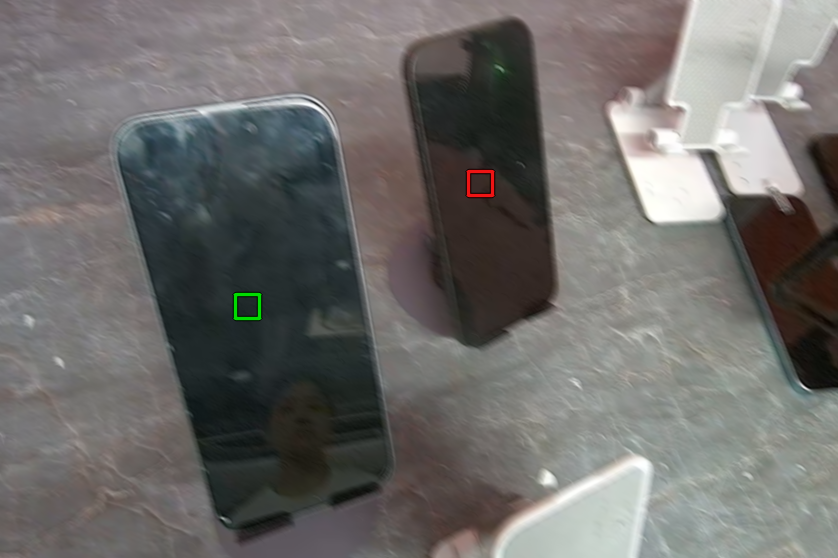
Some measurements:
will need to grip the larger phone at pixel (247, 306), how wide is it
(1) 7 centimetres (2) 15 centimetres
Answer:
1
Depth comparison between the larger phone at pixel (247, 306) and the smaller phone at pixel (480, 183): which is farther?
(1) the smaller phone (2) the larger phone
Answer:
1
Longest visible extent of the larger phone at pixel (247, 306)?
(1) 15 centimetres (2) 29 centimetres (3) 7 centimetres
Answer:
1
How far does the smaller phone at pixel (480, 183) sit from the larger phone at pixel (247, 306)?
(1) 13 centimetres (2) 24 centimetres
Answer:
1
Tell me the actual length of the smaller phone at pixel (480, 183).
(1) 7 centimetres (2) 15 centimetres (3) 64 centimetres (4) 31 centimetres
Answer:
2
